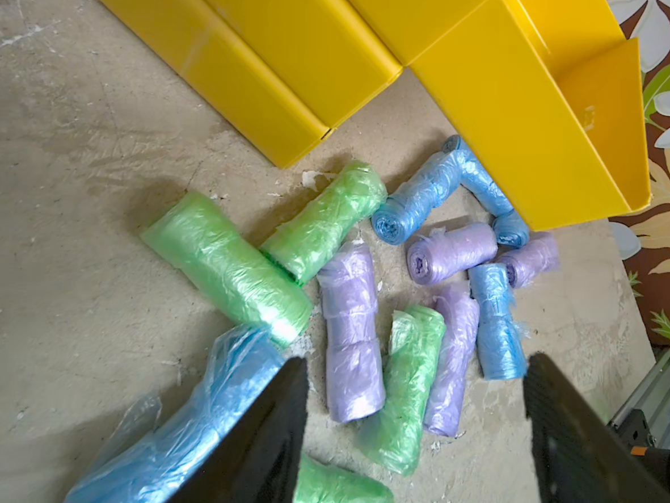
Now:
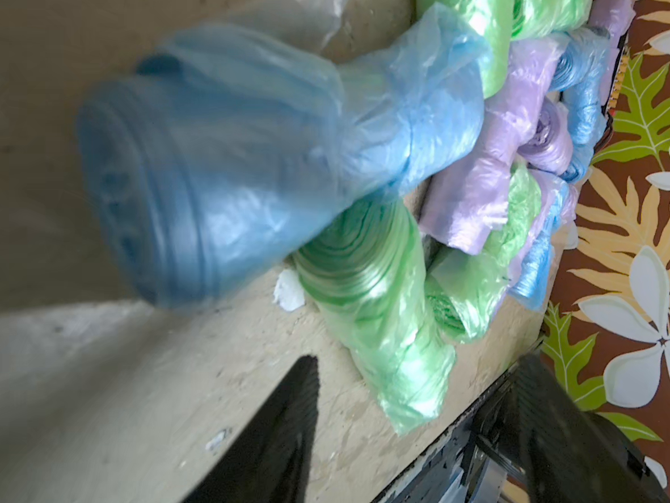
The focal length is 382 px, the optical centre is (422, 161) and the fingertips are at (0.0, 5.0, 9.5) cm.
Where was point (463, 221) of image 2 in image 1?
[344, 403]
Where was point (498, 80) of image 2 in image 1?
[304, 313]
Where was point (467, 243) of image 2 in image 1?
[364, 409]
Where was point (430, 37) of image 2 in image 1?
[210, 368]
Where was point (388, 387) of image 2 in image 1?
out of view
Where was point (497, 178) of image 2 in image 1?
[357, 357]
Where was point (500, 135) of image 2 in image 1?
[346, 327]
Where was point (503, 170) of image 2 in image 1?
[359, 347]
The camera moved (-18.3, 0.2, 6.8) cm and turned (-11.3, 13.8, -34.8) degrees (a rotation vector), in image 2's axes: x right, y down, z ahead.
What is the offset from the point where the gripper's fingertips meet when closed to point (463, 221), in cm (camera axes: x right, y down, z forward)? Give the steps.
In image 1: (344, 403)
Lens distortion: small
With the camera's turn undone = (344, 403) rotated by (11.3, -13.8, 34.8) degrees = (147, 219)
Disparity in x = 147 - 463 = -316 px
Pixels from centre = 147 - 422 = -275 px
Depth = (focal length * move right - pixels from centre * move ahead) / disparity = (382 * (-18.3) - (-275) * 6.8) / (-316) = (-6990.6 - (-1870)) / (-316) = -5120.6 / (-316) = 16.2 cm
Right of the camera = (x - centre x) * depth / focal length = (463 - 422) * 16.2 / 382 = 1.7 cm
Down from the camera = (y - centre y) * depth / focal length = (221 - 161) * 16.2 / 382 = 2.5 cm
Offset = (right, down, depth) - fingertips = (1.7, 2.5, 16.2) - (0.0, 5.0, 9.5) = (1.7, -2.5, 6.7) cm
Would the fingertips close on that exact spot? no
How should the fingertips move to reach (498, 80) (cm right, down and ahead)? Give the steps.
In image 1: (304, 313)
Lens distortion: small
With the camera's turn undone = (304, 313) rotated by (11.3, -13.8, 34.8) degrees = (153, 119)
Disparity in x = 153 - 498 = -345 px
Pixels from centre = 153 - 422 = -269 px
Depth = (focal length * move right - pixels from centre * move ahead) / disparity = (382 * (-18.3) - (-269) * 6.8) / (-345) = (-6990.6 - (-1829.2)) / (-345) = -5161.4 / (-345) = 15.0 cm
Right of the camera ≈ 3.0 cm
Down from the camera ≈ -3.0 cm
Offset = (right, down, depth) - fingertips = (3.0, -3.0, 15.0) - (0.0, 5.0, 9.5) = (3.0, -8.0, 5.5) cm
Would the fingertips close on that exact spot? no
